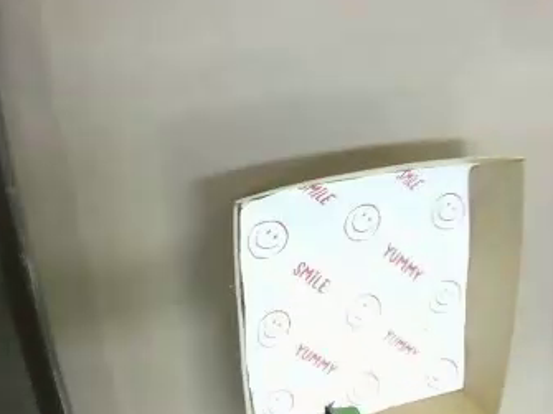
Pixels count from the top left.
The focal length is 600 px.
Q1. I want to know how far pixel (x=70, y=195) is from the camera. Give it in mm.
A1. 231 mm

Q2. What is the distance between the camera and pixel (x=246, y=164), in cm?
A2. 25.1 cm

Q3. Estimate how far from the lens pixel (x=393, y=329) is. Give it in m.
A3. 0.294 m

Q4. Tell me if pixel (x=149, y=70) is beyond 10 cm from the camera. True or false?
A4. true

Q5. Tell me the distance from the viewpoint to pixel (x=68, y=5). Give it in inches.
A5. 8.4 in

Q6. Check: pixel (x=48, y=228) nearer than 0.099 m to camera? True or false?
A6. false

